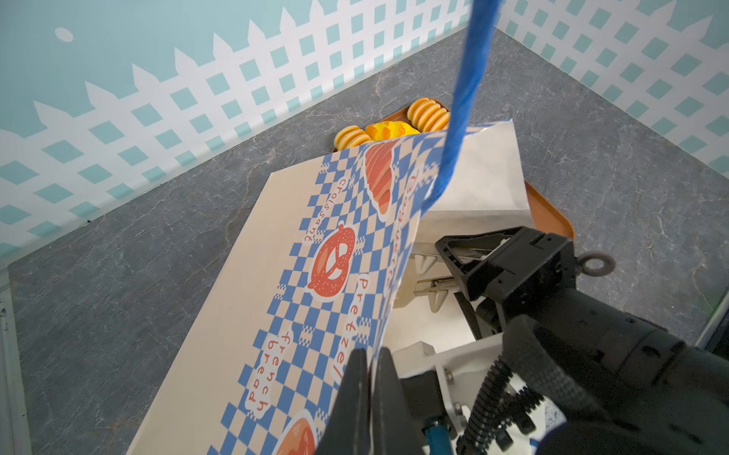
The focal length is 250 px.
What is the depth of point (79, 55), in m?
0.323
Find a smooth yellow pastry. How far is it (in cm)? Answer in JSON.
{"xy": [385, 130], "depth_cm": 46.9}
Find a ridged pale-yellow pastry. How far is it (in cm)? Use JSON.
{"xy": [350, 138], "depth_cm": 45.4}
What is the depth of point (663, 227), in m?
0.442
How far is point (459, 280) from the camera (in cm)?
18.0
